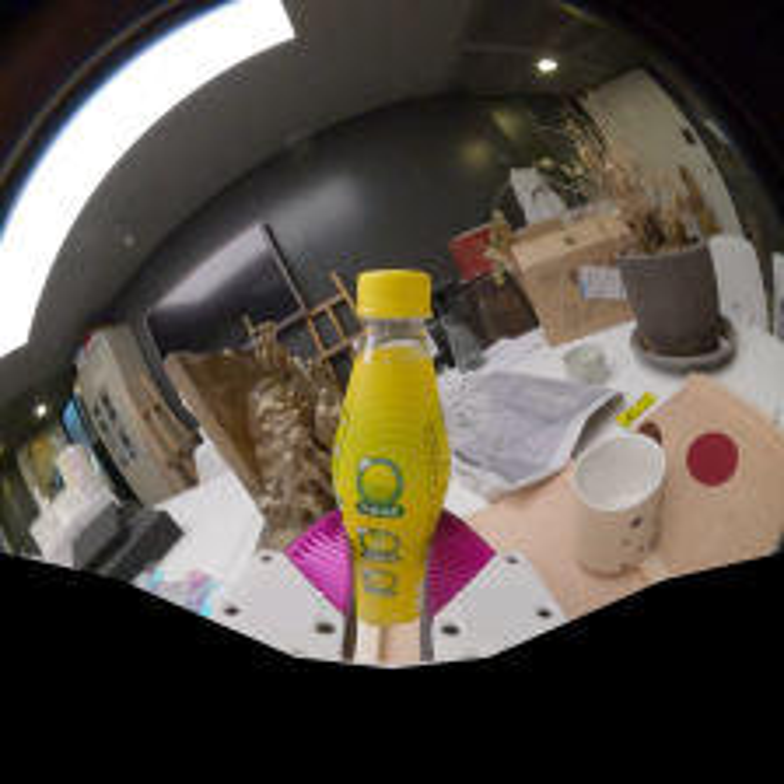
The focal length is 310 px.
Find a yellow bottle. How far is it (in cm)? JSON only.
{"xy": [390, 456], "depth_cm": 10.2}
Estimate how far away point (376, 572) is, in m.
0.115
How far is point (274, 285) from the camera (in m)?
2.171
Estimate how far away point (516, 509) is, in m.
0.339
